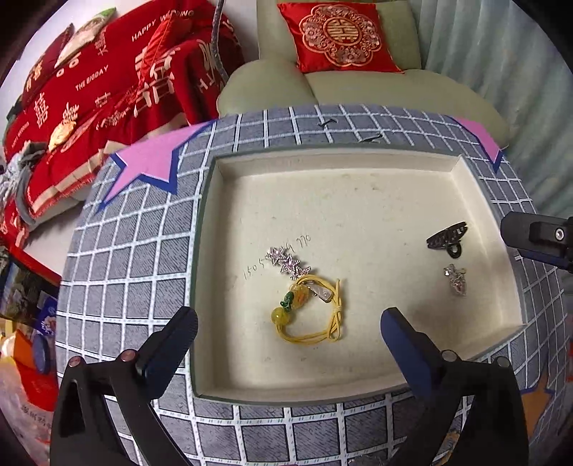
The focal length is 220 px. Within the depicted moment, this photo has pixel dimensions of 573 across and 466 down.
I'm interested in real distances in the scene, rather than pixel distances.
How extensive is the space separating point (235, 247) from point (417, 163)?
0.710 ft

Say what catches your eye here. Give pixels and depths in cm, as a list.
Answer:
- silver star hair clip [288, 261]: 17.8 cm
- silver heart pendant [456, 279]: 16.1 cm
- cream tray [358, 389]: 11.7 cm

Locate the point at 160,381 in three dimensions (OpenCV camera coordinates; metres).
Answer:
(-0.050, 0.053, 0.063)

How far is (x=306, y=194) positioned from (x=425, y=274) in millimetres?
134

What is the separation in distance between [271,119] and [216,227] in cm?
18.8

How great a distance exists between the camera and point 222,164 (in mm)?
205

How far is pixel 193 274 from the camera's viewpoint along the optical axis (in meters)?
0.149

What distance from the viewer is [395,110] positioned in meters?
0.282

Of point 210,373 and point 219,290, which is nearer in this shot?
point 210,373

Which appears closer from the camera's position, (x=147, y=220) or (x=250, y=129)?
(x=147, y=220)

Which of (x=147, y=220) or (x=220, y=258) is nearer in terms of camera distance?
(x=220, y=258)

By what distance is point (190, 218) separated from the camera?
21.0 centimetres

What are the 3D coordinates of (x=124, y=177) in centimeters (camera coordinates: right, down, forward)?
(-25.0, -10.3, 25.5)

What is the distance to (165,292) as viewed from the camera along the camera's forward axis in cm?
17.7

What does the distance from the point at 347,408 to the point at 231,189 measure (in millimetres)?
224

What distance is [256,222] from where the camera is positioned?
19.7 centimetres

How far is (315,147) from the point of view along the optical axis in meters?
0.199

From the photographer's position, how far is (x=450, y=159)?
19.9 cm
